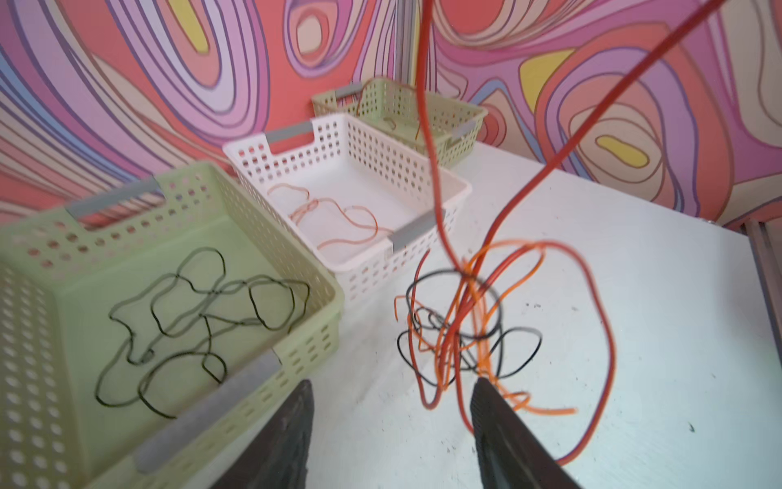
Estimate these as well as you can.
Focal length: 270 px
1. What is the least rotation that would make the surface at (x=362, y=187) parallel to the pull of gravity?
88 deg.
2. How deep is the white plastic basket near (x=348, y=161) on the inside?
8.2 centimeters.
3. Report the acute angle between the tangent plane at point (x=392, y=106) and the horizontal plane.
86 deg.
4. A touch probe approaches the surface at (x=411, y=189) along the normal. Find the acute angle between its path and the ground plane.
4 deg.
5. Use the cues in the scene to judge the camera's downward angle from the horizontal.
44 deg.
